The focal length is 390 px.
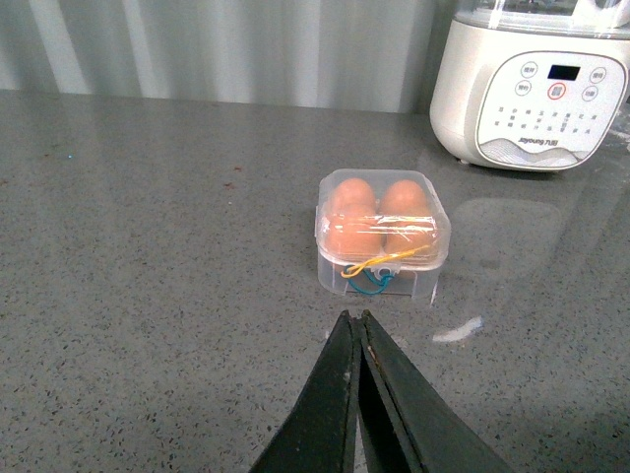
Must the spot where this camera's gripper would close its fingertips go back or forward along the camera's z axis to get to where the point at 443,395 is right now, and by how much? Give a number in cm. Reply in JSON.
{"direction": "forward", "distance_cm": 13.6}

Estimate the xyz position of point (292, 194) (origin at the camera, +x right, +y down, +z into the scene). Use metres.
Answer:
(-0.024, -0.053, 0.440)

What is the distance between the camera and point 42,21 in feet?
2.17

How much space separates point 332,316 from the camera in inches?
11.29

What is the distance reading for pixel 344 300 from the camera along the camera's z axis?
0.992 feet

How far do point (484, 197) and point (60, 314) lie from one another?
1.429 ft

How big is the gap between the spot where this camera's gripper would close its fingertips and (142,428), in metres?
0.17

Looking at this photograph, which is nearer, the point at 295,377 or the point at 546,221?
the point at 295,377

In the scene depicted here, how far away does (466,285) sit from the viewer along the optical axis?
0.33 m

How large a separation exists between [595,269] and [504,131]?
196 millimetres

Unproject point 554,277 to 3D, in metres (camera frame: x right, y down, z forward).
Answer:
(0.211, 0.030, 0.342)

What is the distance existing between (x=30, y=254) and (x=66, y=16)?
1.772 feet

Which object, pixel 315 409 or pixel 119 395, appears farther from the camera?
pixel 119 395

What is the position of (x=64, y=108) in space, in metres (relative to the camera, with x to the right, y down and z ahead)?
(-0.419, -0.224, 0.653)

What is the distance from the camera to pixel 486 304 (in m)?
0.31

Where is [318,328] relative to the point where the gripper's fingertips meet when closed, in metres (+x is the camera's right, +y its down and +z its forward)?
(-0.006, 0.039, 0.175)

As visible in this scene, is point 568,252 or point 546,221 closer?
point 568,252

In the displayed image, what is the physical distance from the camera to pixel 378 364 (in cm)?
7.8

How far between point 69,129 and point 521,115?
0.61 m

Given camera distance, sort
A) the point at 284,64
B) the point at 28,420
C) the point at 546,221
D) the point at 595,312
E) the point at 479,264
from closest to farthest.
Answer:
the point at 28,420 → the point at 595,312 → the point at 479,264 → the point at 546,221 → the point at 284,64

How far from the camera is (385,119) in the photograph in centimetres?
69.9

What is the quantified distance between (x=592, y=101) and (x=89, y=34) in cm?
76.6

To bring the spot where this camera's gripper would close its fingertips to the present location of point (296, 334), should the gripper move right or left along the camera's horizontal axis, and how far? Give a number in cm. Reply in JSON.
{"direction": "left", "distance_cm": 2.1}

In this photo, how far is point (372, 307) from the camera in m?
0.30

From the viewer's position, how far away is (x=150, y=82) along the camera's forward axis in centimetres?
71.7

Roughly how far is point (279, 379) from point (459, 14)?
52.0cm

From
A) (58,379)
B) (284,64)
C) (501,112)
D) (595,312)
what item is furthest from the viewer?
(284,64)
